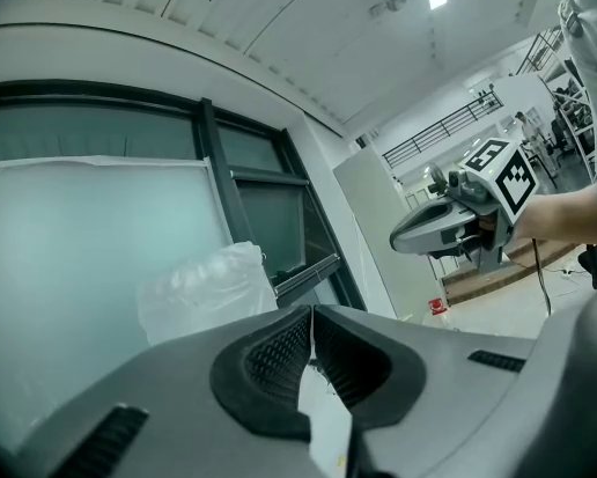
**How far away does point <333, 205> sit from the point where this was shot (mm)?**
Close to 1549 mm.

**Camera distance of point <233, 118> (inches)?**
Looks like 50.0 in.

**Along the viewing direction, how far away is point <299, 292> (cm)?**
110.2 cm, roughly.

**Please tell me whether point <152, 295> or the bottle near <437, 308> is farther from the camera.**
The bottle near <437, 308> is further away.

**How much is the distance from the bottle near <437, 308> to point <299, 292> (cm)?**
They're about 99.9 cm apart.

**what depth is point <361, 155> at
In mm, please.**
1303 mm or so.

